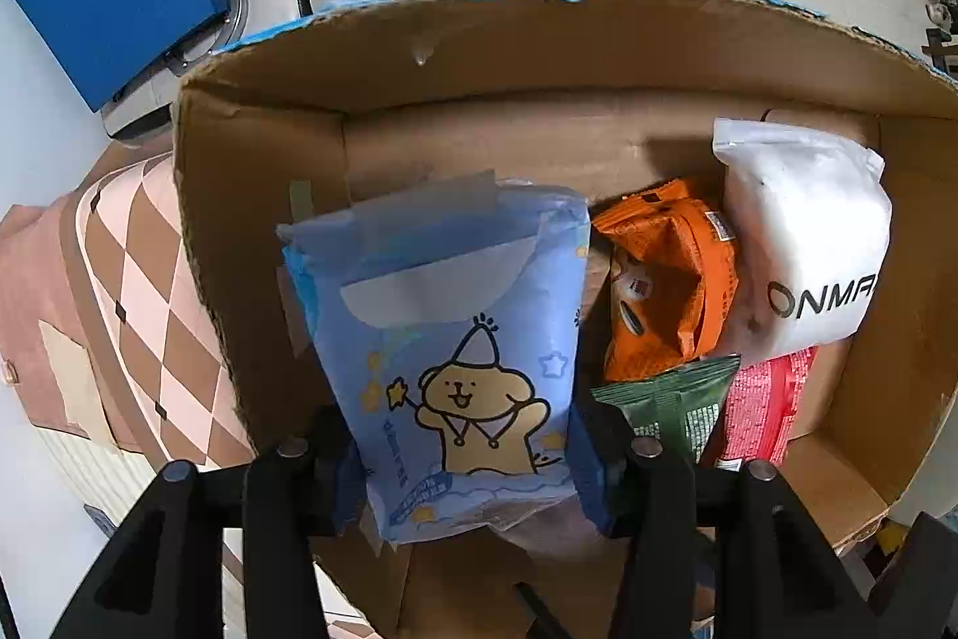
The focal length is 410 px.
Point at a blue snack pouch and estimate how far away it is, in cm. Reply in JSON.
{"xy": [450, 341], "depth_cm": 8.4}
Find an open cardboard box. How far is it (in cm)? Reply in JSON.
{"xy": [251, 209], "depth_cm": 9.4}
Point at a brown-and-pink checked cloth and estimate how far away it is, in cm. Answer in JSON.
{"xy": [144, 288], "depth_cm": 19.9}
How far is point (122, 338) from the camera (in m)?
0.211
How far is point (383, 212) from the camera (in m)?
0.076
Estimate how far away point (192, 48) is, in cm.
41.4
